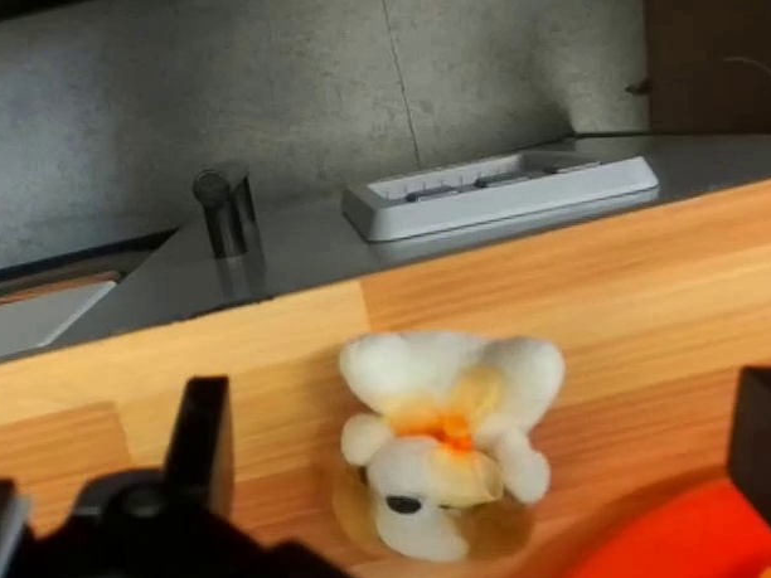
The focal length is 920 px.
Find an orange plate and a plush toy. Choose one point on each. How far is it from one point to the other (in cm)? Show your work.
Orange plate: pixel (691, 552), depth ≈ 24.6 cm
Plush toy: pixel (456, 392), depth ≈ 21.3 cm
Difference across the image ≈ 8.1 cm
Depth difference = 24.6 - 21.3 = 3.3 cm
Straight-line distance = √(difference across the image² + depth difference²) = √(8.1² + 3.3²) = 8.7 cm
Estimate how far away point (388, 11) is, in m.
0.795
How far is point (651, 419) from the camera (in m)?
0.248
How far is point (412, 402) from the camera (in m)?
0.216
